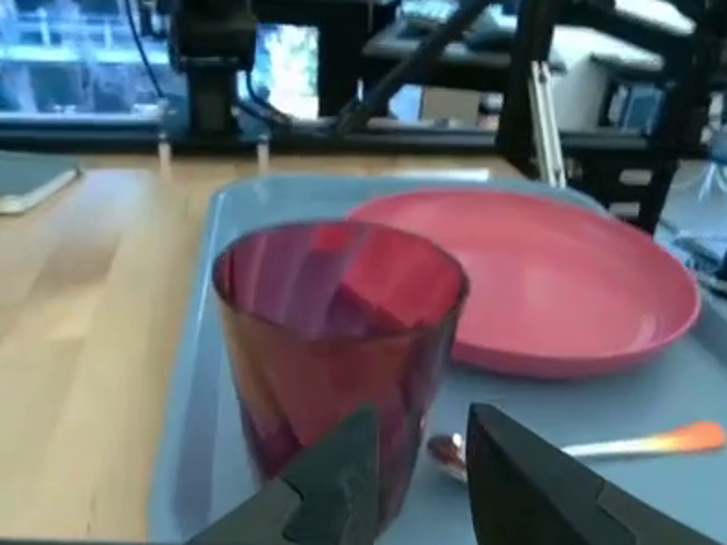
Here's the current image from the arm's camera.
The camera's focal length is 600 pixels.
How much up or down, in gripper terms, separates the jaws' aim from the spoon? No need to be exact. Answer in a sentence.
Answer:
In the tool frame, the up-or-down offset from the tool line to the spoon is 12 cm down.
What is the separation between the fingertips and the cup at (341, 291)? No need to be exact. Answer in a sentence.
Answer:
From the fingertips, the distance to the cup comes to 15 cm.
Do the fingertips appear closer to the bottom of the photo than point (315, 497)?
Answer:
No.
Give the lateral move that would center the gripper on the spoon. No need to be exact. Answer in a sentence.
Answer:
The arm's lateral step to align the jaws with the spoon is 18 cm to the right.
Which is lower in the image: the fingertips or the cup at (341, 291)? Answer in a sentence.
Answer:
The fingertips are lower in the image.
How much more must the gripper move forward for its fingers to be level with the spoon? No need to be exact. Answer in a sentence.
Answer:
In the gripper's forward direction, the gap from the tips to the spoon measures 19 cm.
